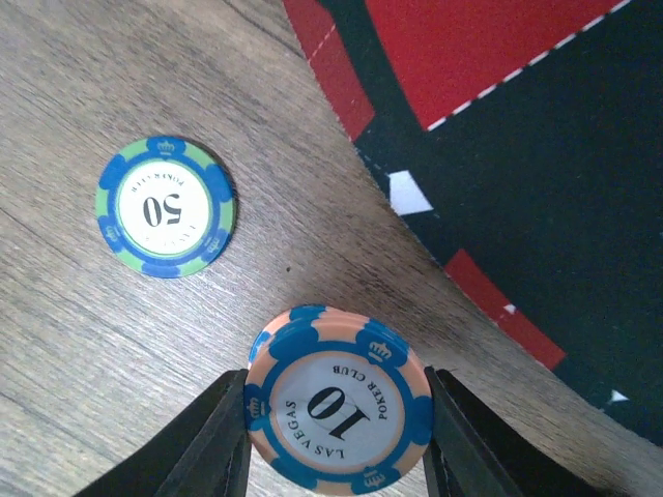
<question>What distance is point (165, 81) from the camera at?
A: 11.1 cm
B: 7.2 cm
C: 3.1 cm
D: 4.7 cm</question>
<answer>A</answer>
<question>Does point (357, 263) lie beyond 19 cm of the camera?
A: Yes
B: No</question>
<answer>B</answer>
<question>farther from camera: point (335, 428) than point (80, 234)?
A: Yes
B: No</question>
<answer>B</answer>
